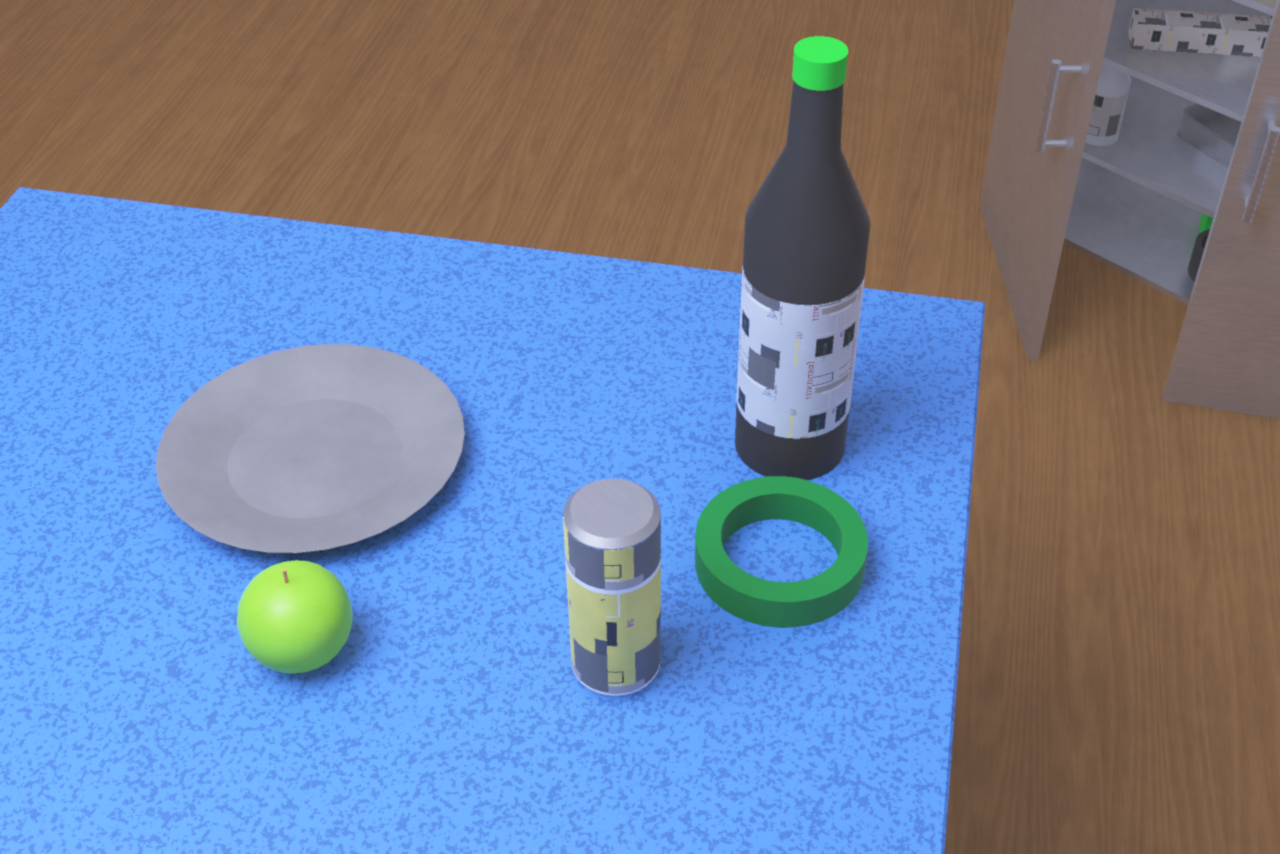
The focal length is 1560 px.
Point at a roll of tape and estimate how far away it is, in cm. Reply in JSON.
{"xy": [775, 595], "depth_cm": 94.0}
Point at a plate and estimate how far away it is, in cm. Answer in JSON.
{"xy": [310, 448], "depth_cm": 106.7}
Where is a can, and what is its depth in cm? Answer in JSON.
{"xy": [613, 585], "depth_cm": 84.4}
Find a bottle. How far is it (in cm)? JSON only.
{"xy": [802, 284], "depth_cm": 93.4}
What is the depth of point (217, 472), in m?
1.05
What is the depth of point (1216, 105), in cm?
199.3
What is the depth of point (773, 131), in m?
2.52
